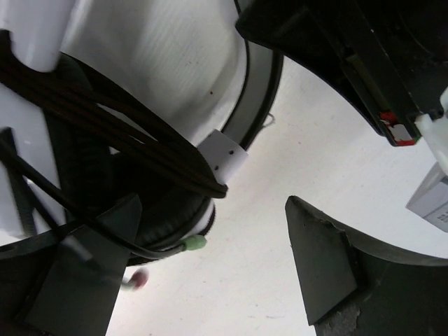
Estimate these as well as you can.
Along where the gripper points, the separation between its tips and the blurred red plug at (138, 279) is 0.027m.
